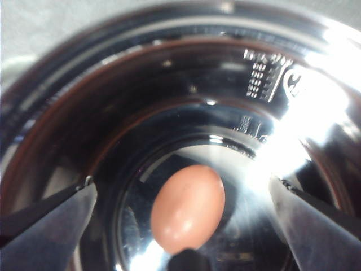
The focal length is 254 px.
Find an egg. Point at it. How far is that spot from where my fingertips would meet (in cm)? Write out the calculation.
Where the fingertips would meet: pixel (184, 183), depth ~ 13.4 cm
Egg: pixel (188, 207), depth ~ 14.8 cm
Ahead = object depth - fingertip depth = 14.8 - 13.4 = 1.4 cm
Right of the fingertips ~ 0.2 cm
Down from the fingertips ~ 1.6 cm
Total distance = sqrt(ahead**2 + right**2 + down**2) = sqrt(1.4**2 + 0.2**2 + 1.6**2) = 2.1 cm
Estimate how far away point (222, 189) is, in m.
0.158
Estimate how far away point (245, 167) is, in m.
0.218
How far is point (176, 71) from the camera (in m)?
0.172
